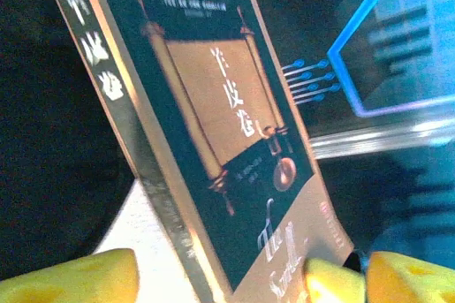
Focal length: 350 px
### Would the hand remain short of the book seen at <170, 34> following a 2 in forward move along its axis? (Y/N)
Y.

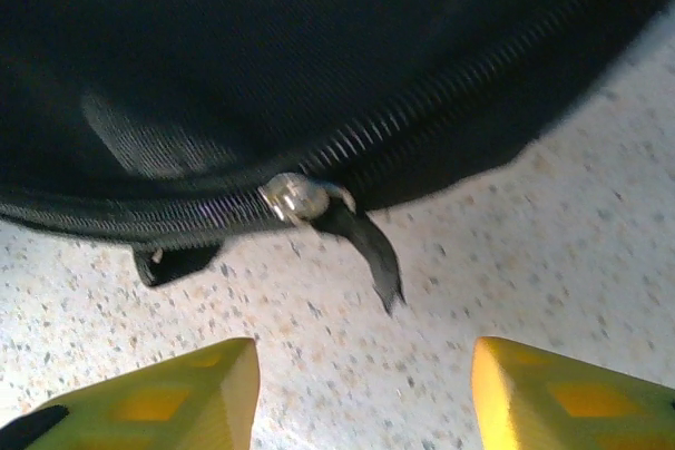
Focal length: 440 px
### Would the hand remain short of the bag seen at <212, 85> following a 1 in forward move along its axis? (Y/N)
Y.

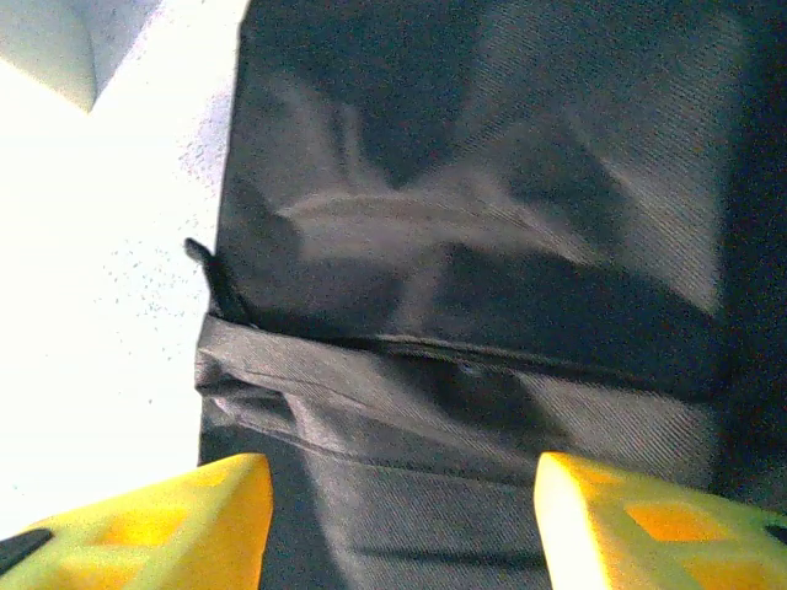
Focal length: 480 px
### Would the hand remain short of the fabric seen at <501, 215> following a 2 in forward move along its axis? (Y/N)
Y.

